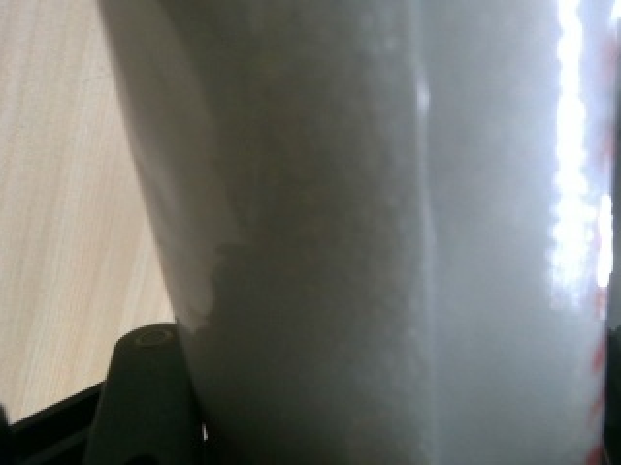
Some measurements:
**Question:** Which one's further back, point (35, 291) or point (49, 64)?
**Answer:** Point (35, 291).

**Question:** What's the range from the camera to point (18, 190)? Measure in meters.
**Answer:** 0.175 metres.

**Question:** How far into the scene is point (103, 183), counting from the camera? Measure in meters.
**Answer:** 0.211 metres.

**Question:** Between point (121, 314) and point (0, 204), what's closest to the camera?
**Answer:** Point (0, 204).

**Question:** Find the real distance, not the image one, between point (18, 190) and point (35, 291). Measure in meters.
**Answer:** 0.049 metres.

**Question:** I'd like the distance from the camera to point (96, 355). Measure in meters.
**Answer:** 0.243 metres.

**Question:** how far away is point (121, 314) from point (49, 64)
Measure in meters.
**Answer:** 0.140 metres.

